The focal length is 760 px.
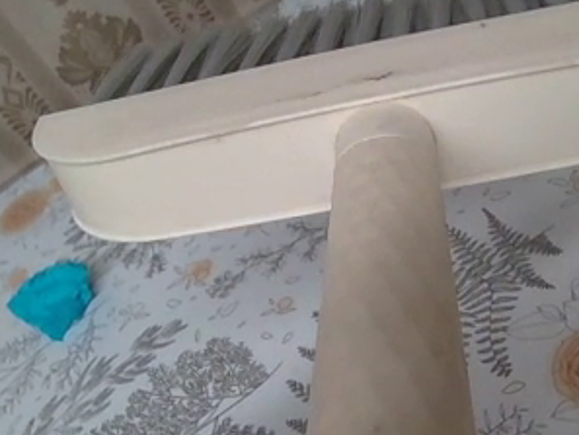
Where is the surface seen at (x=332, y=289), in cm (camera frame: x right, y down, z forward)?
(0.6, 1.1, 11.3)

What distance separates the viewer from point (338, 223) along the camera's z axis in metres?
0.128

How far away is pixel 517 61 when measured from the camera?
148 millimetres

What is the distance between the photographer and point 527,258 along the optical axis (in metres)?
0.332

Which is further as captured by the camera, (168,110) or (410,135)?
(168,110)

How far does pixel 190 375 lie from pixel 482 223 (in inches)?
6.33

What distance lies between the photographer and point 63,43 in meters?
0.591

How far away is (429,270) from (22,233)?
464 mm

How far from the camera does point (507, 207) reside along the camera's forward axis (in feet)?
1.169

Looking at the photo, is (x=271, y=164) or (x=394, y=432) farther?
(x=271, y=164)

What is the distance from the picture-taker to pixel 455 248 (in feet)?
1.161

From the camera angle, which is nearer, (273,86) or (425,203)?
(425,203)

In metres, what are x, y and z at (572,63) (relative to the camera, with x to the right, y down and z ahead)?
(0.054, -0.029, 0.144)

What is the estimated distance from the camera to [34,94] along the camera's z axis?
60.0 centimetres

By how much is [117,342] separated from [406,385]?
346 millimetres

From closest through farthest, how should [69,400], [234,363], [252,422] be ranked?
[252,422], [234,363], [69,400]

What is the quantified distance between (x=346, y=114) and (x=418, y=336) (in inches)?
2.60

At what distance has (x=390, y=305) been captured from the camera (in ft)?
0.339

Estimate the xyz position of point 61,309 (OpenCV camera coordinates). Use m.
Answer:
(-0.126, 0.052, 0.439)

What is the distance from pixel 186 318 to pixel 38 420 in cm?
9.4

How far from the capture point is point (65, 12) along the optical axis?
581mm

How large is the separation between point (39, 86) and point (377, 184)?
1.693 feet

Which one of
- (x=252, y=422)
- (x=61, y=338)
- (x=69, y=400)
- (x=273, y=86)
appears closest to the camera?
(x=273, y=86)
